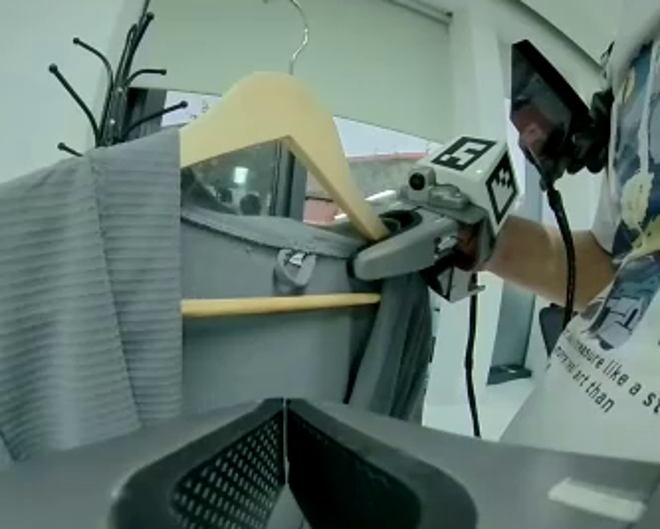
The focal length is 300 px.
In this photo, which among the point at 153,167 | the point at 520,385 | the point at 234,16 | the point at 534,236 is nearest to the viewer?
the point at 153,167

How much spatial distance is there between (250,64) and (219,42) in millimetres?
172

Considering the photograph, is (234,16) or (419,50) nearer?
(234,16)

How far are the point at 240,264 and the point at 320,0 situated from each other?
1.59 meters

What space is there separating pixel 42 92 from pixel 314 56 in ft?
3.63

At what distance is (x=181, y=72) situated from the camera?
0.99 metres

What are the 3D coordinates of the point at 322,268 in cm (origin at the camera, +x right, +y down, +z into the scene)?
(-0.6, 0.3, 23.2)

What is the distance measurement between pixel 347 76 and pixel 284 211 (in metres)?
0.69

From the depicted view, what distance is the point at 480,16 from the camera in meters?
1.30

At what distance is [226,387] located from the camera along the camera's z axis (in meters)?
0.19

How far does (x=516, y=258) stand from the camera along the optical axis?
32.7 cm

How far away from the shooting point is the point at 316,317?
0.770 feet

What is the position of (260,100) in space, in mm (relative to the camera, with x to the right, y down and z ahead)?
(-40, -99, 162)

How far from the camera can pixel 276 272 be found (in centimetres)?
20.0

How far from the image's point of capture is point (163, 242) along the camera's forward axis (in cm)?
12.7

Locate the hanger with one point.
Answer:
(286, 121)

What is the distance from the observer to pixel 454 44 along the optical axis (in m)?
1.38

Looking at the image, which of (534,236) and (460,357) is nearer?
(534,236)
